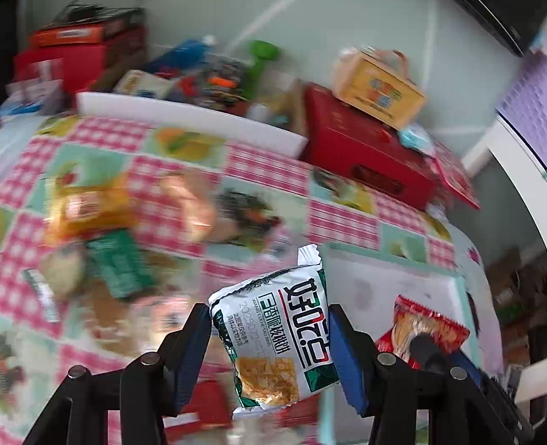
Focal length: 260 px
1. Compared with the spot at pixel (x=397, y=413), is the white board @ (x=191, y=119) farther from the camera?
Yep
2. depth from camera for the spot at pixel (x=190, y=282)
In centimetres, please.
24.3 centimetres
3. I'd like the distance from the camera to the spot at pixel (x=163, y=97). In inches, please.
17.0 inches
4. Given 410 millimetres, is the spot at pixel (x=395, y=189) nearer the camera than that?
Nope
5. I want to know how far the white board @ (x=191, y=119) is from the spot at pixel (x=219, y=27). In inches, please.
13.4 inches
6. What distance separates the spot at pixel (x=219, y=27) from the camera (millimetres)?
487 millimetres
